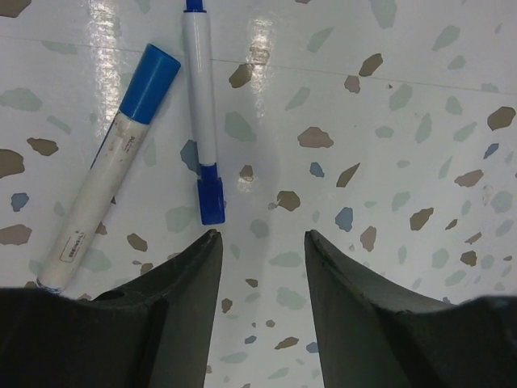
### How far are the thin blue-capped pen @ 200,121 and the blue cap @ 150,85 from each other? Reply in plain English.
roughly 28 mm

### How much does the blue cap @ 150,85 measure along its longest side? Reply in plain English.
I'd guess 32 mm.

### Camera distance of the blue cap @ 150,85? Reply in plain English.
Somewhere near 135 mm.

